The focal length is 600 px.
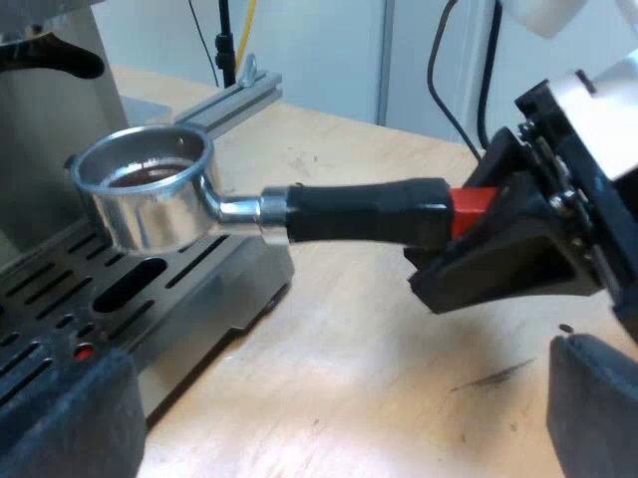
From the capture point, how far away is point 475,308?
44.1cm

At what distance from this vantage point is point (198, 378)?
0.382 metres

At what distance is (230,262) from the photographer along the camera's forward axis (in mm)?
390

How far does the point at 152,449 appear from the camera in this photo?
13.38 inches

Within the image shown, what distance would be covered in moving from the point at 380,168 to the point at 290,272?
215 millimetres

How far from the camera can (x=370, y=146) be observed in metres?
0.648

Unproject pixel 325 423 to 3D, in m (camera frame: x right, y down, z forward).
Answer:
(-0.001, 0.100, 0.356)

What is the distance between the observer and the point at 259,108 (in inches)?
28.01

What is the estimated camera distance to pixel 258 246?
1.327ft

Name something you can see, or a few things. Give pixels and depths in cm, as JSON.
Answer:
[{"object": "aluminium rail", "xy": [239, 95], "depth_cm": 68.6}, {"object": "metal holder", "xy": [150, 189], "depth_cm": 24.3}, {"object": "light wooden tabletop", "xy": [379, 339], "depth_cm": 41.3}]

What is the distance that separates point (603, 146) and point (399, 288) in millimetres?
257

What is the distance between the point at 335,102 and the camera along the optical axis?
52.86 inches

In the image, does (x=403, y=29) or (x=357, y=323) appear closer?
(x=357, y=323)

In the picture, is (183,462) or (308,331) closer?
(183,462)

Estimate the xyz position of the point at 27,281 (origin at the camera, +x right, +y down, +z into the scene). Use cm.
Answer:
(-18.2, 1.7, 36.9)

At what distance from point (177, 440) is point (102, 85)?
240 millimetres

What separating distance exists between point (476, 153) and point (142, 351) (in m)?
0.428
